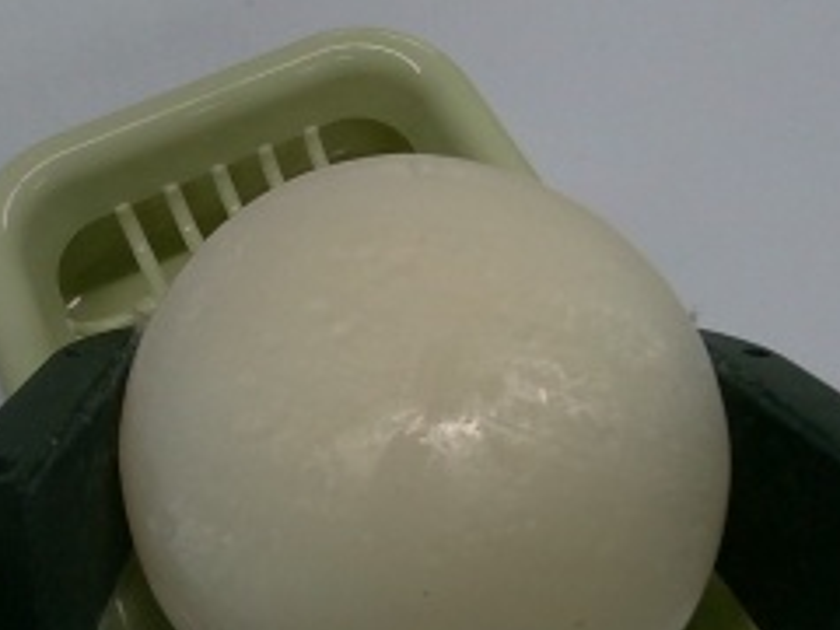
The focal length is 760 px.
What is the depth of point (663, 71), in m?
0.166
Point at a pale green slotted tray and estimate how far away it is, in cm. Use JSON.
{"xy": [99, 208], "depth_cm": 12.4}
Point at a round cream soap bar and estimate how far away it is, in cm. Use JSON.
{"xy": [425, 428], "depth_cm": 6.7}
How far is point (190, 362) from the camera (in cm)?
7.5
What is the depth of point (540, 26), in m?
0.170
